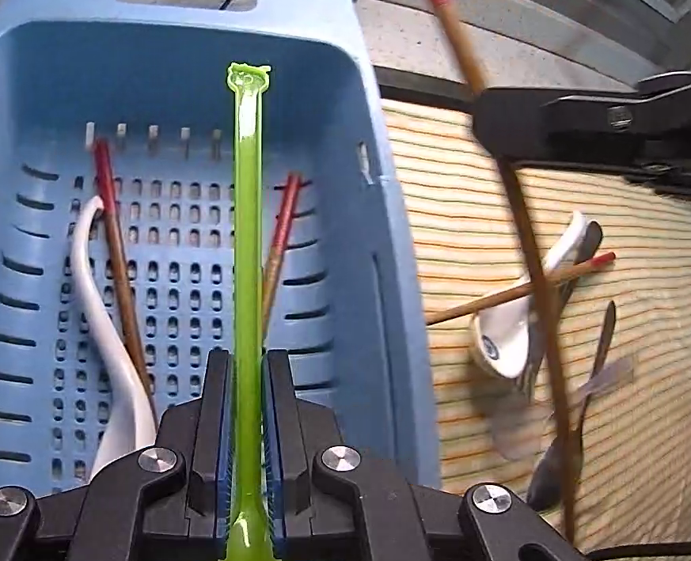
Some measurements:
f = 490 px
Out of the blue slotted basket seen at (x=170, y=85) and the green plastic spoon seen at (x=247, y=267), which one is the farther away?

blue slotted basket

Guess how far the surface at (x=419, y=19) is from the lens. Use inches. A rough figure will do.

16

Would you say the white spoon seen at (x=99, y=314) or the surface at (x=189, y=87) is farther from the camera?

surface at (x=189, y=87)

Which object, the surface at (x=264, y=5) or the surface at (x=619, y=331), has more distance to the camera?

surface at (x=619, y=331)

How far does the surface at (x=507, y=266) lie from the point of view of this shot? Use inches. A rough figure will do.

11

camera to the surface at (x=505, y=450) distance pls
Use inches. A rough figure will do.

9

